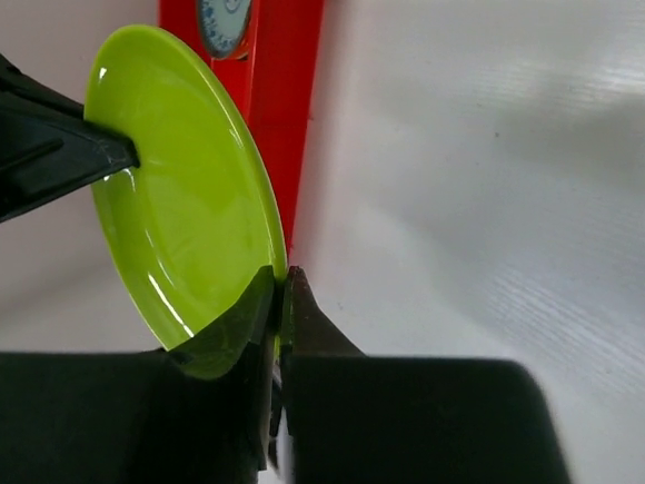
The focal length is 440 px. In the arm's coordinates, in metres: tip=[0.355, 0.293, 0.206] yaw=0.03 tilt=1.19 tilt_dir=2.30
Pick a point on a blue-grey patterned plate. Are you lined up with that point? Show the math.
Blue-grey patterned plate: pixel (225, 1)
Going straight down, the gripper lands at: (565, 240)
Offset right in the image ~ -0.347 m
Offset up in the image ~ 0.237 m
Image right, in the arm's axes = (cos(yaw), sin(yaw)) = (cos(0.03), sin(0.03)) = (1.000, 0.030)
Image up, in the arm's axes = (-sin(yaw), cos(yaw)) = (-0.030, 1.000)
Move = offset right * image right + offset up * image up = -0.347 * (1.000, 0.030) + 0.237 * (-0.030, 1.000) = (-0.354, 0.227) m
Target = tip + move = (0.355, 0.293) + (-0.354, 0.227) = (0.001, 0.520) m
Length of the move = sqrt((-0.354)**2 + 0.227**2) = 0.421 m
Lined up (within 0.02 m)? 0.421 >= 0.02, so no
